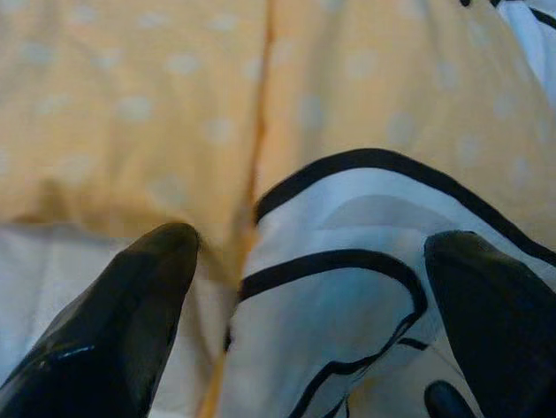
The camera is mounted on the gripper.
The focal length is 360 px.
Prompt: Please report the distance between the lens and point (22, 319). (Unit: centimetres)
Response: 13.1cm.

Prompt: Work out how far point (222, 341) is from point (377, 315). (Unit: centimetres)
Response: 5.3cm.

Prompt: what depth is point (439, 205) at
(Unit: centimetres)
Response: 10.6cm.

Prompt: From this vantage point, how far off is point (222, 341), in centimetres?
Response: 12.3cm.

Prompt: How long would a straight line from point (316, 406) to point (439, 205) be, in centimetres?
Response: 7.6cm.

